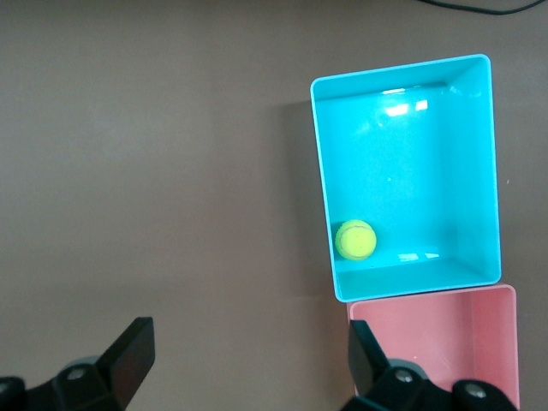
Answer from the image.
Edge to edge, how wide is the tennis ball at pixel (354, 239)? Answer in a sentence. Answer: To grasp the tennis ball at pixel (354, 239), the gripper must open about 0.061 m.
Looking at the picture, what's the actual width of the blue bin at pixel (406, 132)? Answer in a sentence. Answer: From the image, the width of the blue bin at pixel (406, 132) is estimated at 0.246 m.
